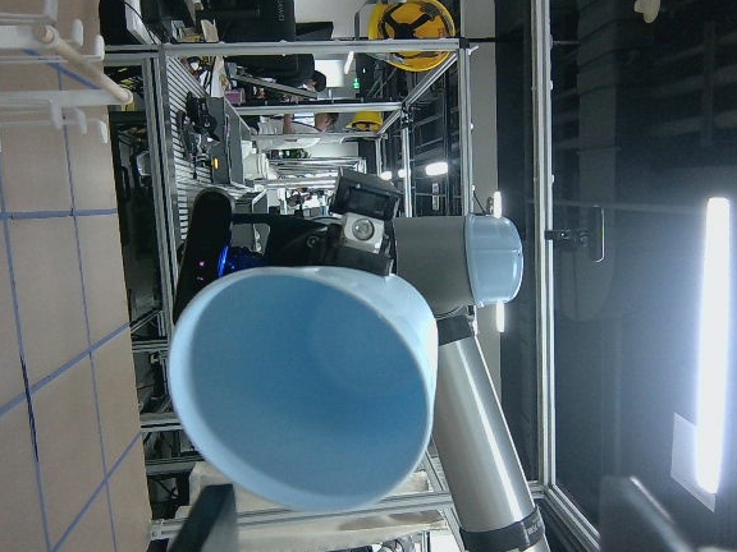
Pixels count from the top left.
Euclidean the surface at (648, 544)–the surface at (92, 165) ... 116.7cm
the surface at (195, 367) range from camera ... 18.6cm
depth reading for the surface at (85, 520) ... 97.0cm
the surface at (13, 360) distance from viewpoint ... 77.1cm
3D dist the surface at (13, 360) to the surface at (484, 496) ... 62.1cm
